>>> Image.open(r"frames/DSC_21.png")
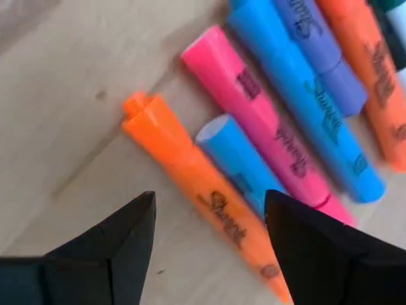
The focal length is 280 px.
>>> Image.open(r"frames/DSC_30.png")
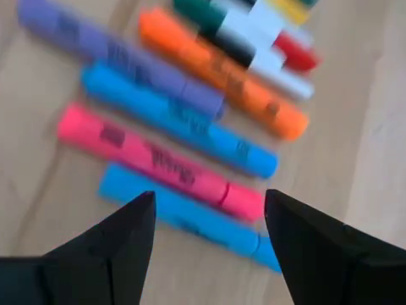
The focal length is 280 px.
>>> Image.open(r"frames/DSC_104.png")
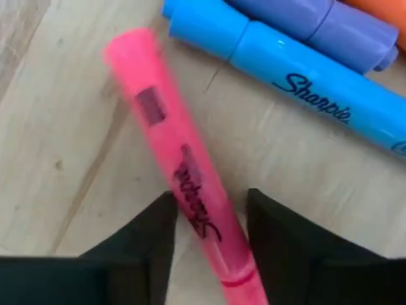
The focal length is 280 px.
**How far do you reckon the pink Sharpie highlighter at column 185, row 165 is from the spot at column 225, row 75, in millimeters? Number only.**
40

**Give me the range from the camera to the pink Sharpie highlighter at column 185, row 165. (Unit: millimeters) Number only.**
92

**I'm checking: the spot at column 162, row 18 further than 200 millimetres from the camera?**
No

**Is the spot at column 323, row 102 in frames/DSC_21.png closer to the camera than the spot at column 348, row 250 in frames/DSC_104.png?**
No

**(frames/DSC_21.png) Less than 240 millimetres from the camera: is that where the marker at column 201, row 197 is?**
Yes

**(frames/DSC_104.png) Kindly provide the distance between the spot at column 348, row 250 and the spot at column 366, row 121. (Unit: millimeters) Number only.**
53

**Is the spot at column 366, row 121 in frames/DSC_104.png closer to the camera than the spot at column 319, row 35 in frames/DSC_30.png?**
Yes

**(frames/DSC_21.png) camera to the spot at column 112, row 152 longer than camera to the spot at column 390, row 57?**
No

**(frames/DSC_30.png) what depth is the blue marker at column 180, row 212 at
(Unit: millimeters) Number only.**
142

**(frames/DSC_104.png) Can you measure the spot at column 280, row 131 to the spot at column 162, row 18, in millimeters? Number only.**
63

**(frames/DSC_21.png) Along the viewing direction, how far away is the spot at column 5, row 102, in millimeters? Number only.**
87

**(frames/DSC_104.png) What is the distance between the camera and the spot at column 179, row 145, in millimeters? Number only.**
91

